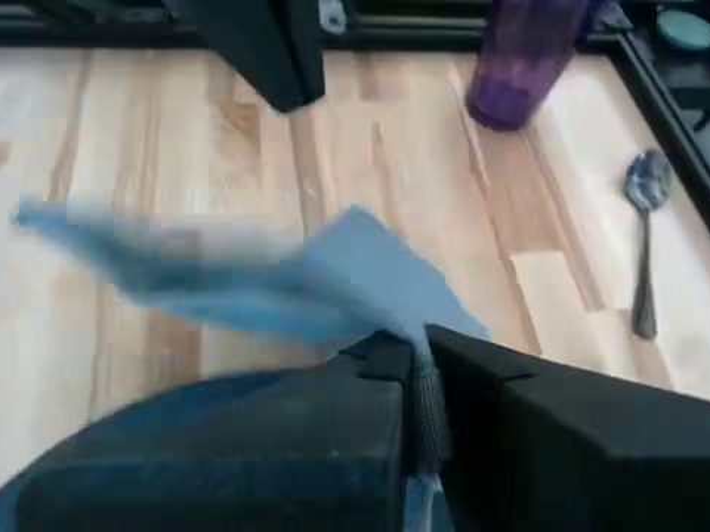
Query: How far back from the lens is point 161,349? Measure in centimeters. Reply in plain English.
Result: The estimated depth of point 161,349 from the camera is 29.3 centimeters.
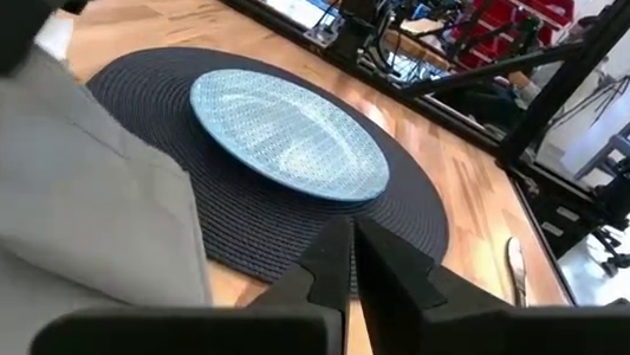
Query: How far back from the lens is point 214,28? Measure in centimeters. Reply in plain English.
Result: The estimated depth of point 214,28 from the camera is 57.6 centimeters.
